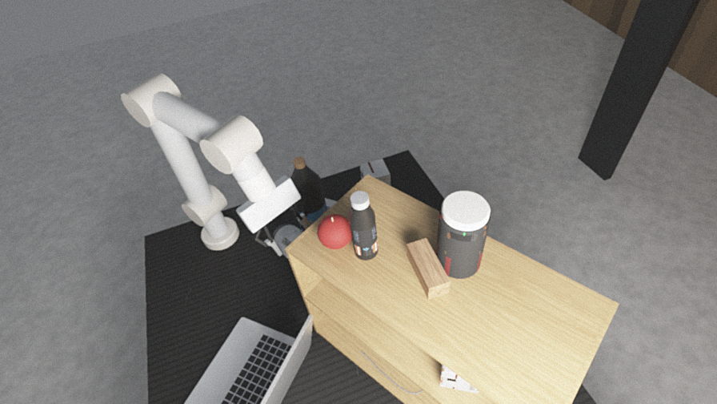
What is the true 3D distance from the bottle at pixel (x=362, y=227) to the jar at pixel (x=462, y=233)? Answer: 16.4 centimeters
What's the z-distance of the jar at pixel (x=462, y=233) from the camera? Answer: 62.6 centimeters
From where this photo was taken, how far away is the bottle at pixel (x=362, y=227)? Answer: 69.4 centimeters
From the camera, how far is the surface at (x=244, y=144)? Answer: 82.6 centimeters
